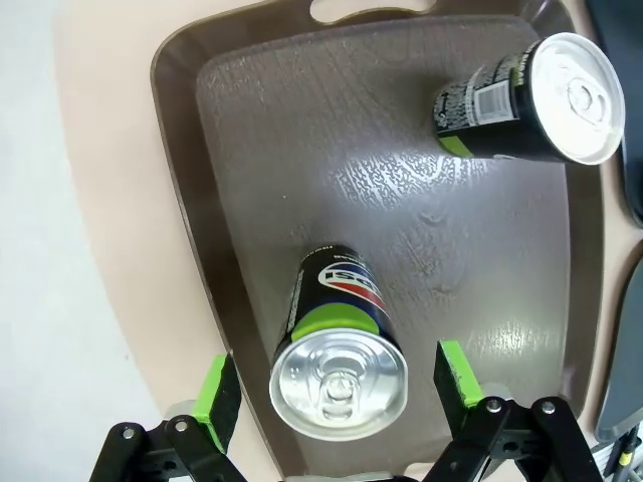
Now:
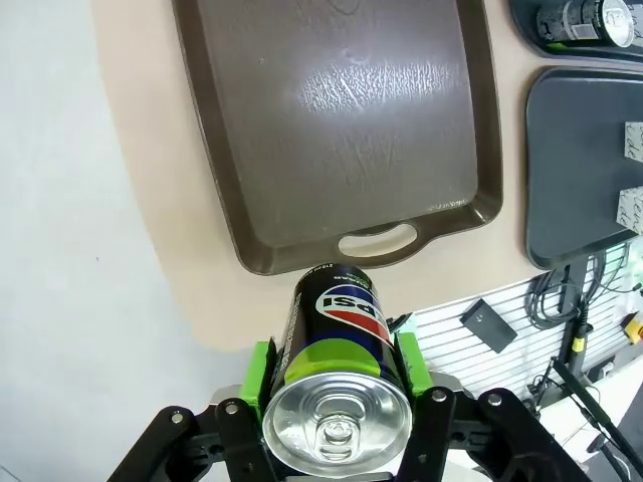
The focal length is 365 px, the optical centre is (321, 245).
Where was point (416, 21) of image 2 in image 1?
[520, 220]
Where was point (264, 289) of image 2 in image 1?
out of view
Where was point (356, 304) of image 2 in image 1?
moved
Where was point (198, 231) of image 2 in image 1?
[244, 461]
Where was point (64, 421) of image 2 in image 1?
out of view
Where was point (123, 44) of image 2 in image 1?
[124, 254]
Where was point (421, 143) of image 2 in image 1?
[508, 366]
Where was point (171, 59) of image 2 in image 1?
[193, 284]
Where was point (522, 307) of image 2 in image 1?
hidden
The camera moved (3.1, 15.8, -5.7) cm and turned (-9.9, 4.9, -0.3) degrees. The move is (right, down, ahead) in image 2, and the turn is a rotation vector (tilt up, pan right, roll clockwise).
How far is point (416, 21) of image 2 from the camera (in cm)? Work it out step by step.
Match in image 1: (520, 220)
Lens distortion: too large to triangulate
Depth ~ 29.7 cm
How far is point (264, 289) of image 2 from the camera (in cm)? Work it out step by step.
Match in image 1: out of view, so can't triangulate
Depth ~ 39.9 cm
